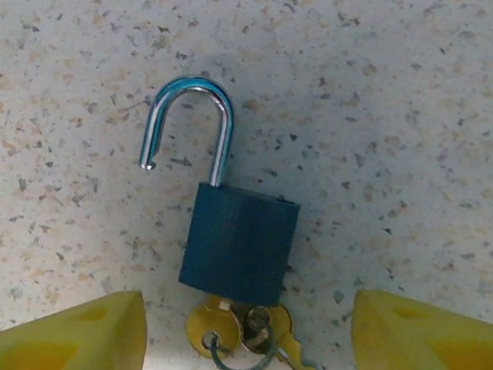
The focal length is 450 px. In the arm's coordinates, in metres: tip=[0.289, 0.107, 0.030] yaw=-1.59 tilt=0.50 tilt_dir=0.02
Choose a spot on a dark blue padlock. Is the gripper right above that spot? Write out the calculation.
Dark blue padlock: at (238, 241)
Spot straight below the gripper: (249, 302)
Offset right in the image ≈ -0.002 m
Offset up in the image ≈ 0.013 m
Image right, in the arm's axes = (cos(yaw), sin(yaw)) = (cos(-1.59), sin(-1.59)) = (-0.019, -1.000)
Image up, in the arm's axes = (-sin(yaw), cos(yaw)) = (1.000, -0.019)
Move = offset right * image right + offset up * image up = -0.002 * (-0.019, -1.000) + 0.013 * (1.000, -0.019) = (0.013, 0.002) m
Target = tip + move = (0.289, 0.107) + (0.013, 0.002) = (0.302, 0.109) m
Distance to move = sqrt(0.013^2 + 0.002^2) = 0.013 m
Lined up (within 0.02 m)? 0.013 < 0.02, so yes
